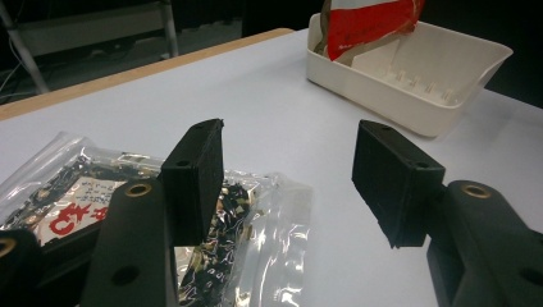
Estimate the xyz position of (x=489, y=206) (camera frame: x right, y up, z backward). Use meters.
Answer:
(0.052, -0.013, -0.066)

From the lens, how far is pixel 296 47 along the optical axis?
54.8 centimetres

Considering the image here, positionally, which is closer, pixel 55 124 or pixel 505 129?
pixel 55 124

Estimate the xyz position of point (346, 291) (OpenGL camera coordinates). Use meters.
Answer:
(0.055, -0.100, -0.201)

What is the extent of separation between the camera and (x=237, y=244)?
0.211 meters

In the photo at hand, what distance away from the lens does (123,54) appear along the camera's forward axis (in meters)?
1.969

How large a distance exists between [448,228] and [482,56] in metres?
0.412

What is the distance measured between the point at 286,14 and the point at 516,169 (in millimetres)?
1259

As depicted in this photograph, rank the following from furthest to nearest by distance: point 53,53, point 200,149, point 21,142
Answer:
point 53,53, point 21,142, point 200,149

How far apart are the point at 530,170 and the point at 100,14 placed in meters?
1.849

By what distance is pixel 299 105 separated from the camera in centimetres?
38.7

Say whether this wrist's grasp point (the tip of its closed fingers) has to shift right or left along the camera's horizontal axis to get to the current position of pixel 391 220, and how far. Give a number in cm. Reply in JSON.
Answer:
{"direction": "right", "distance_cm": 3.3}

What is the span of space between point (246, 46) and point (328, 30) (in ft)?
0.671

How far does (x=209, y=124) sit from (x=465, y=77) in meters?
0.428

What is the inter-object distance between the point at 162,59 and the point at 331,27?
73.26 inches

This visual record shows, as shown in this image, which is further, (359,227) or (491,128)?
(491,128)

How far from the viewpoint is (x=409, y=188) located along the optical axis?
0.255 feet

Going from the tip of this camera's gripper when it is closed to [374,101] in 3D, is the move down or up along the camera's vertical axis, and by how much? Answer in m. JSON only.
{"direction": "up", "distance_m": 0.064}

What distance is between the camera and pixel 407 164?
0.257 ft

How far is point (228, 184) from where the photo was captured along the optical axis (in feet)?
0.838

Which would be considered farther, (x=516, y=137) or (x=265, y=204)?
(x=516, y=137)

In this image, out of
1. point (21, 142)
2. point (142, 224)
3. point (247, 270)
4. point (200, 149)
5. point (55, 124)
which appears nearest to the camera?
point (142, 224)

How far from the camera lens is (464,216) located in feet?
0.208

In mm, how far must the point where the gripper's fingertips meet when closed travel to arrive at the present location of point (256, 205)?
144

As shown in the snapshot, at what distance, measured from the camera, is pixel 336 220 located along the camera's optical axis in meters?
0.247

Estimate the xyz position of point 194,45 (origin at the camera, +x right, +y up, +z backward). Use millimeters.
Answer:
(-596, 839, -2143)

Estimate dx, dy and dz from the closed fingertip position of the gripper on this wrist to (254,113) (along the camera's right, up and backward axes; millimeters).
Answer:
(-27, 48, -257)
